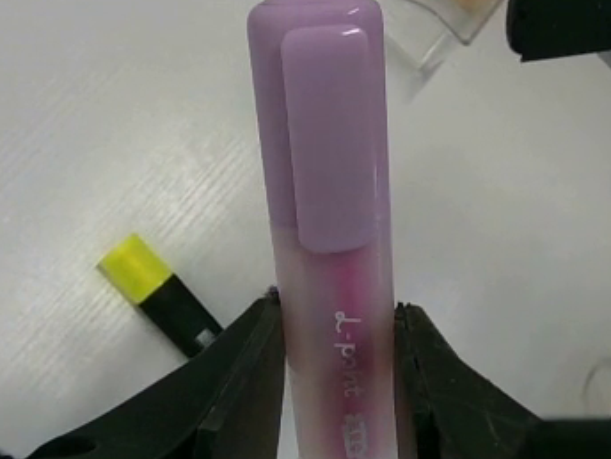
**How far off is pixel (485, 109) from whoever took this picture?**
Approximately 53.2 centimeters

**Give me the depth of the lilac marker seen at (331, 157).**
Approximately 12.2 centimeters

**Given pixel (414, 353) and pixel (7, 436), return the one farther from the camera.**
Pixel (7, 436)

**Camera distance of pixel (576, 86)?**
Approximately 57.4 centimeters

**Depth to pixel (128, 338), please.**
Approximately 40.0 centimeters

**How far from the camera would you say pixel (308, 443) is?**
Approximately 15.7 centimeters

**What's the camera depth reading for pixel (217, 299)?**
Approximately 42.3 centimeters

